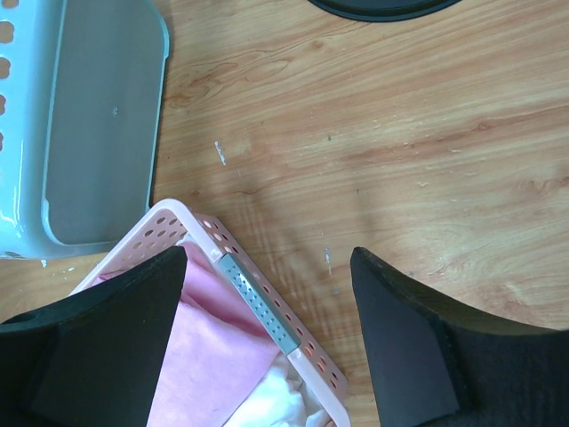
**Question:** i need the depth for the surface at <158, 406>
**Answer:** 10.0in.

**Question:** Which is nearer to us in this shot, the surface at <96, 183> or the pink basket seen at <258, 302>?
**Answer:** The pink basket seen at <258, 302>.

